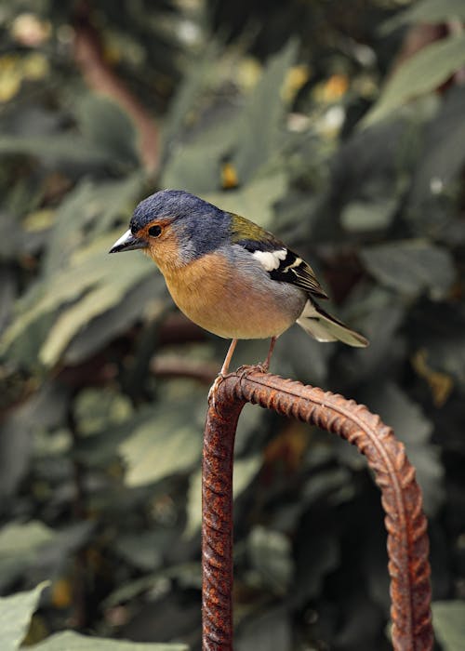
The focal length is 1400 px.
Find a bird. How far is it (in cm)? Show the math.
Location: (230, 273)
Edges: (135, 212), (364, 346)
Size in the image = sqrt((364 - 135)^2 + (346 - 212)^2) = 265 px
Real size ≈ 12.0 cm
Distance from the camera = focal length * real size / size in the image = 1400 * 12.0 / 265 = 63.4 cm
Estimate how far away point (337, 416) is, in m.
0.50
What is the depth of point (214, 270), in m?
0.64
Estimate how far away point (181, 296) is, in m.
0.62
